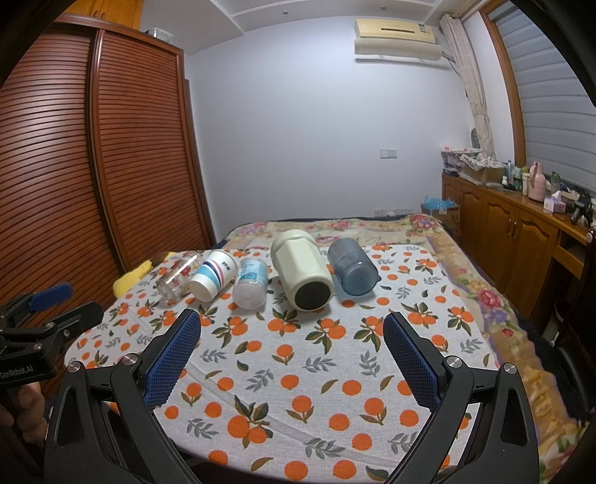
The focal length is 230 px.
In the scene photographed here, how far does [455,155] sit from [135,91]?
2420 mm

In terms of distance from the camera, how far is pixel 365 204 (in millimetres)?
2239

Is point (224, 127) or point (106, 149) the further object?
point (224, 127)

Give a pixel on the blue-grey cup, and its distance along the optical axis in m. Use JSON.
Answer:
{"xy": [351, 270], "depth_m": 0.340}

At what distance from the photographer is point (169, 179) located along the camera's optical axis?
112.4cm

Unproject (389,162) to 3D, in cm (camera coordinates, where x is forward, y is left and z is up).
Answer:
(201.9, -96.5, 83.5)

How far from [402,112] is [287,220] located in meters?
1.596

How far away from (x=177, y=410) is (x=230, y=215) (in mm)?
2483

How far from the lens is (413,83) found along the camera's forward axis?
1.620 metres

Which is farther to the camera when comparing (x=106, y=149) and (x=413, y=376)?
(x=106, y=149)

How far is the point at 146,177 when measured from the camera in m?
0.945

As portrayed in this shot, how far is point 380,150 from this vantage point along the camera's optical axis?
1992 millimetres

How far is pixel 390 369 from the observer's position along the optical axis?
0.721ft

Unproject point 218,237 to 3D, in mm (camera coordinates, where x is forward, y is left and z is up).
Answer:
(2668, 887, 109)

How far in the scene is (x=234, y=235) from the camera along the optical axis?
149.1 cm

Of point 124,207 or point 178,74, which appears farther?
point 178,74

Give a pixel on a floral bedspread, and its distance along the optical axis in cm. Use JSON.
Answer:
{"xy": [373, 226], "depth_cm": 138.6}

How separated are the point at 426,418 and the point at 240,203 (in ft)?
8.212

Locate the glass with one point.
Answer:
[179, 276]

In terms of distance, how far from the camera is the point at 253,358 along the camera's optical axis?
0.266 meters
